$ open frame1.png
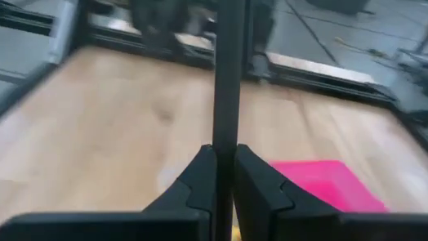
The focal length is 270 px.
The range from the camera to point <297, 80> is 62 cm.
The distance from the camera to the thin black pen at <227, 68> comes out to 9 cm.
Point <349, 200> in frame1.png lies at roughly 37 cm from the camera.
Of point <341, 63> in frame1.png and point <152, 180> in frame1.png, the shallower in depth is point <152, 180> in frame1.png.
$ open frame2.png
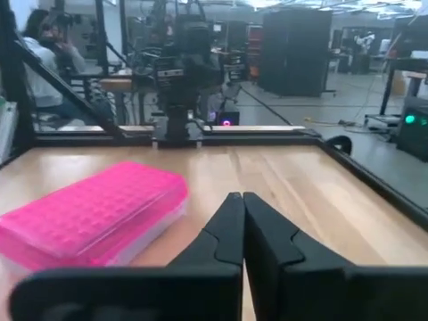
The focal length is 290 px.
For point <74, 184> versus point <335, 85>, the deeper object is point <335, 85>.
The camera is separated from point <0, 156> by 61 cm.
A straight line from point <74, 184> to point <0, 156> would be 34 cm long.
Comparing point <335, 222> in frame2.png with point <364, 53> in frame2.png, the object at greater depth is point <364, 53> in frame2.png.
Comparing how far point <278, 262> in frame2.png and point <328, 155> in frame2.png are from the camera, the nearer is point <278, 262> in frame2.png.
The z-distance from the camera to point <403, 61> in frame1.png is 361 cm.
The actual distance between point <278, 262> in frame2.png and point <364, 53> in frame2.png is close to 565 cm.
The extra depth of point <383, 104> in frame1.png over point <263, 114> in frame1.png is 13 cm.
